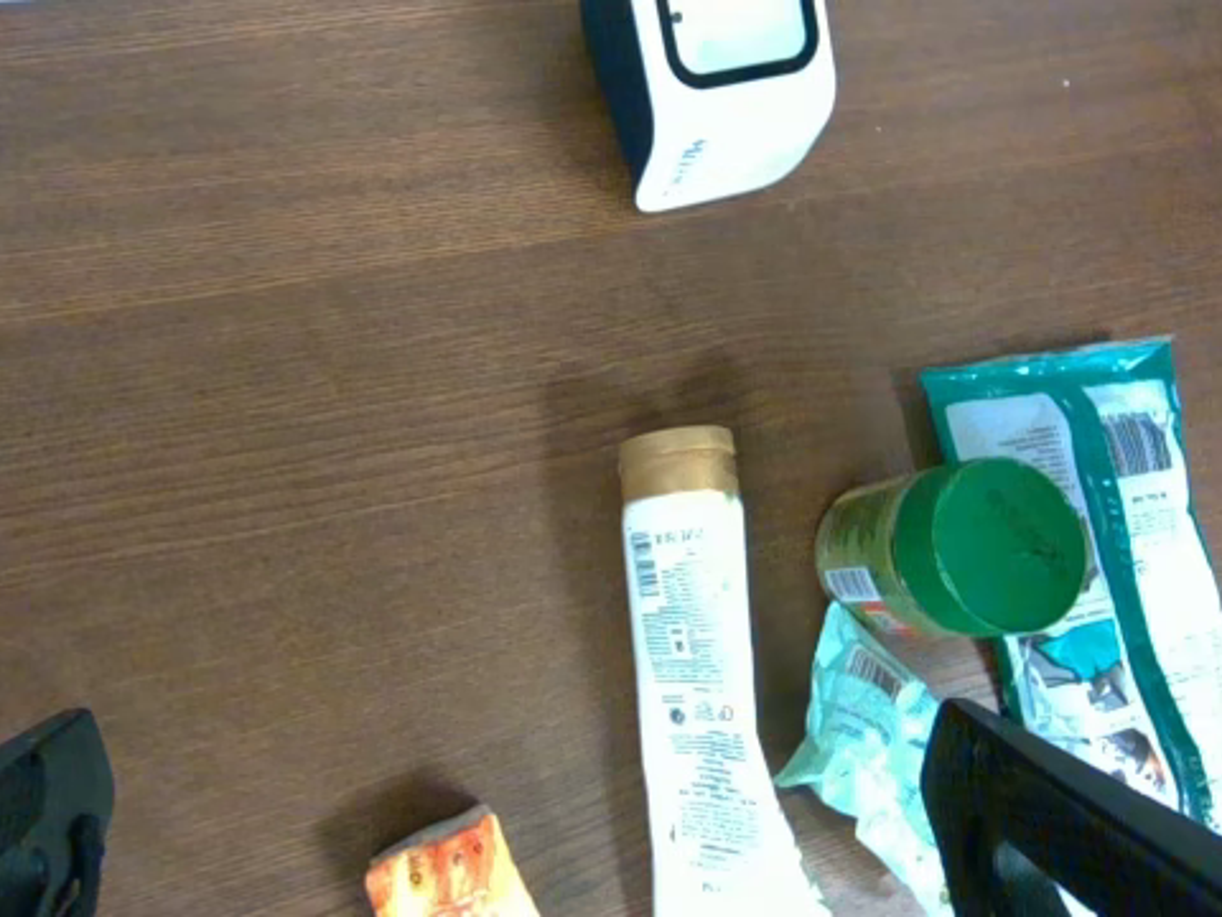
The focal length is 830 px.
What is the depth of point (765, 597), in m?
0.374
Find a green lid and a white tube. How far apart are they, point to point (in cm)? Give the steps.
Green lid: at (991, 548), depth ≈ 30.2 cm
White tube: at (731, 874), depth ≈ 30.8 cm
Gap in the image plane ≈ 15.5 cm
Depth gap = 30.8 − 30.2 = 0.6 cm
Total distance = √(gap in the image plane² + depth gap²) = √(15.5² + 0.6²) = 15.5 cm
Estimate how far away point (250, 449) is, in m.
0.344
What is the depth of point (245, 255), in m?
0.359
